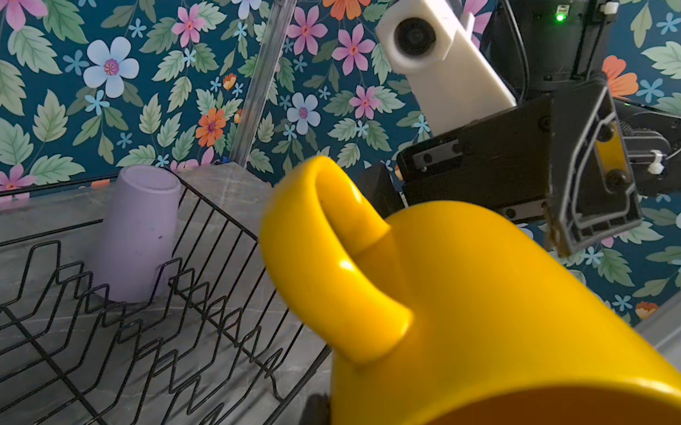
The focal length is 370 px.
**Question:** How far away does the point at (613, 158) sit from the point where this was shot? Give it in m. Return JSON.
**Answer:** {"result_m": 0.166}

**Question:** How far away does the point at (107, 148) sit from the point where this was shot? Give it in m. Return JSON.
**Answer:** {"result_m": 0.636}

**Question:** How far away does the point at (652, 133) sit from the point where this was shot? Give it in m. Return JSON.
**Answer:** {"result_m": 0.244}

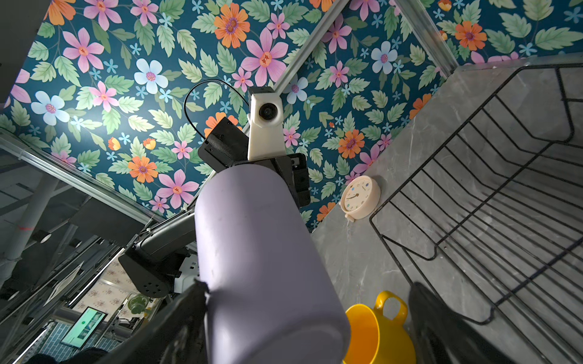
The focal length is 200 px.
**Question:** How far away does the point at (222, 40) sit from the point where this was shot? Give it in m. Return JSON.
**Answer:** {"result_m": 0.591}

**Question:** How far away does the point at (513, 207) sit from the point where this was shot? Give it in m. Return JSON.
**Answer:** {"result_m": 0.326}

**Question:** How far away does the point at (348, 216) sit from the point where this was shot? Give it in m. Return JSON.
**Answer:** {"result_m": 0.597}

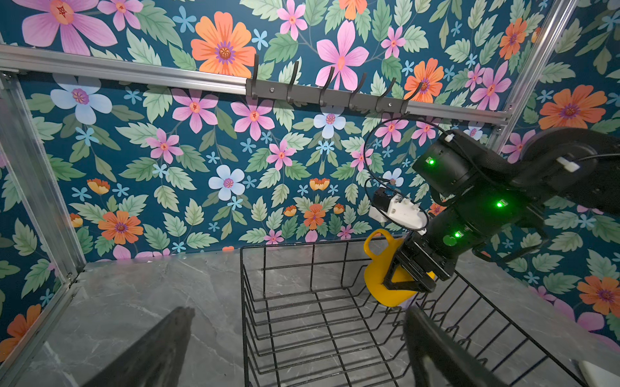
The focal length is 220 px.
**Question:** How far away does the point at (156, 340) sit from the point where this was shot? Give it in m. Return JSON.
**Answer:** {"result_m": 0.069}

**Question:** How far away does the point at (53, 51) sit from the point where this was shot? Give it in m. Return JSON.
**Answer:** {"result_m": 0.359}

**Question:** How far away does the point at (368, 325) sit from the point where this was shot? Give it in m. Return JSON.
**Answer:** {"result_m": 0.454}

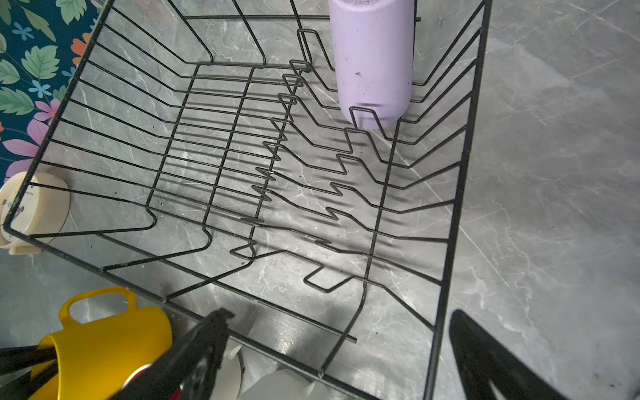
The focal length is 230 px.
**Question:** How far away does the point at (537, 64) sit from the point where this was shot? Give it in m. Return JSON.
**Answer:** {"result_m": 0.242}

**Question:** How far away does the point at (130, 138) sit from the point where this was shot? Give it in m. Return JSON.
**Answer:** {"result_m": 0.424}

**Question:** How far away does the point at (346, 20) sit from the point where this was shot? Give it in m. Return JSON.
**Answer:** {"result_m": 0.150}

